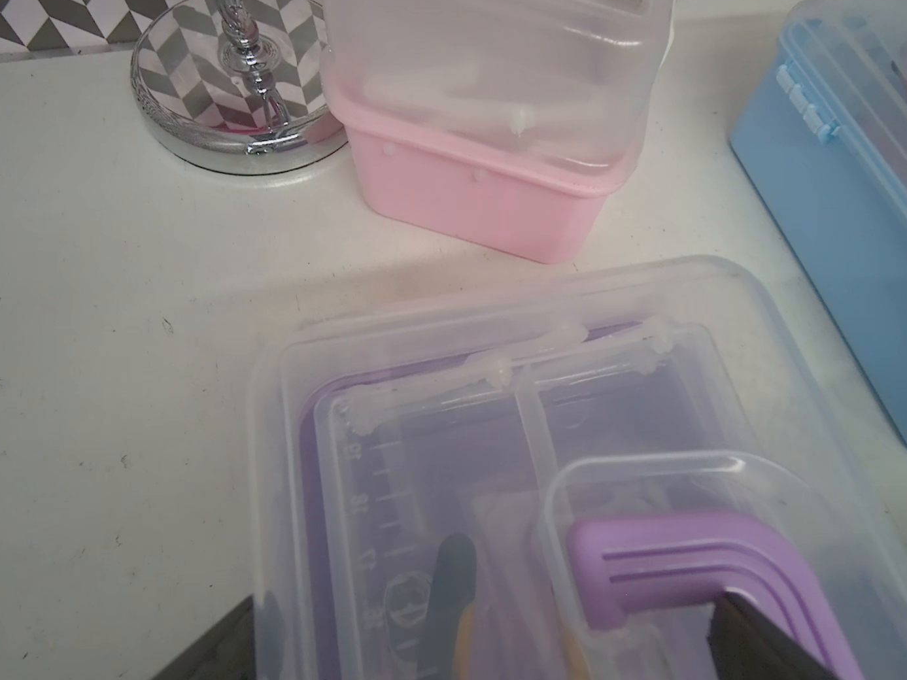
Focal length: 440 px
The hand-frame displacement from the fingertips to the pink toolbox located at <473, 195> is 6 mm to the right, 50 mm up and 185 mm forward.
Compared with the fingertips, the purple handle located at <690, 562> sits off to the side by 43 mm to the right.
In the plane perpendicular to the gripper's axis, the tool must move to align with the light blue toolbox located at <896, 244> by 232 mm to the right and 29 mm up.
